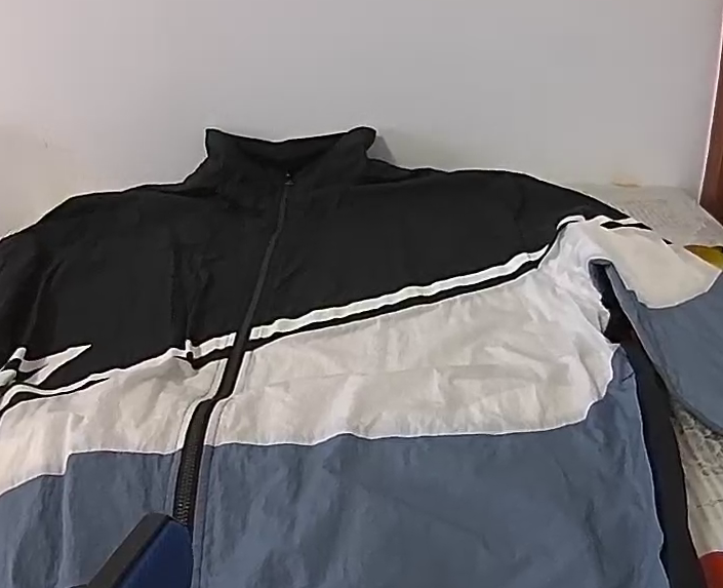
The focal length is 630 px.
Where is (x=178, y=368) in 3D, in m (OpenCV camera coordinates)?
(-0.139, 0.054, 0.462)

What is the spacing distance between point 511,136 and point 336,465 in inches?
20.78

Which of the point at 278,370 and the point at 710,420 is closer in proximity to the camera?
the point at 710,420

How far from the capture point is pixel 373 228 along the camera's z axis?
0.644 metres

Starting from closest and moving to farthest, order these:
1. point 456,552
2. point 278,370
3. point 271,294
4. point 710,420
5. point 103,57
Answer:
point 456,552
point 710,420
point 278,370
point 271,294
point 103,57

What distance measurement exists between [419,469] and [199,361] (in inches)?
8.53

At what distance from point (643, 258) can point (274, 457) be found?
0.384 m

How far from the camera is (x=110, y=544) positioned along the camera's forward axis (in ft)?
0.997

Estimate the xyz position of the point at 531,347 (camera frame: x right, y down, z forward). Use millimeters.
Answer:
(129, 40, 467)

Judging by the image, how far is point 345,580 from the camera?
0.915 feet

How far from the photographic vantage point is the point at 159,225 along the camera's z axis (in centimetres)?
67.5

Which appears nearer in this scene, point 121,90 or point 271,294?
point 271,294

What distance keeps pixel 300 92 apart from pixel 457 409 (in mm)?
470

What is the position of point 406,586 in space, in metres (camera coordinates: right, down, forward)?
(0.018, 0.139, 0.277)

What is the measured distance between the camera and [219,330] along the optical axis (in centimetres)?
51.5

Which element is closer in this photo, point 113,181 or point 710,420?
point 710,420

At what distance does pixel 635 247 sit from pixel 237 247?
0.391m

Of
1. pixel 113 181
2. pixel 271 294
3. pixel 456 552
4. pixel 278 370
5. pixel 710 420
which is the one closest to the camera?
pixel 456 552

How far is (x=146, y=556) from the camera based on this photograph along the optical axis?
3.70 inches

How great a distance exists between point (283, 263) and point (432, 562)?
368 millimetres

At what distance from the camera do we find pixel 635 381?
15.22 inches

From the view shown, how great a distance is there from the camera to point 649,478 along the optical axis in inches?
12.49

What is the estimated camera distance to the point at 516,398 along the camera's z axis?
0.400 metres
